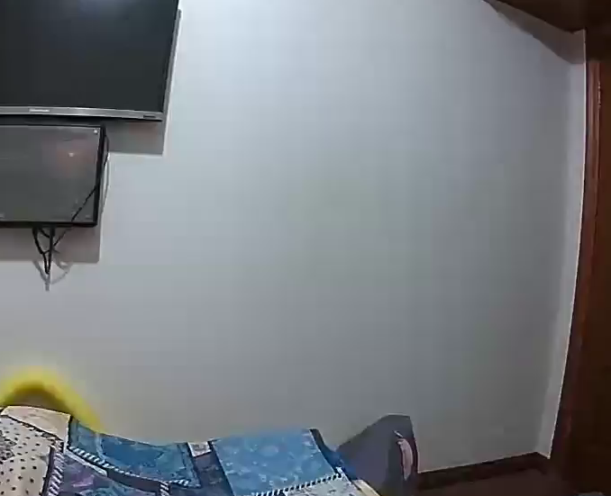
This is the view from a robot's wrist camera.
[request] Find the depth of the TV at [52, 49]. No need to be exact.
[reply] 5 ft
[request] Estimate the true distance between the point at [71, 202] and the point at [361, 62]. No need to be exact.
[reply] 3 ft
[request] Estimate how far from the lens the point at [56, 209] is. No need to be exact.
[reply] 5 ft
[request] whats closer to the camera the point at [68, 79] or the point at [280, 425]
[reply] The point at [68, 79]
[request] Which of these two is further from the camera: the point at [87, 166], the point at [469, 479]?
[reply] The point at [469, 479]
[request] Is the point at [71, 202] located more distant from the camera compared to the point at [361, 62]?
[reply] Nope
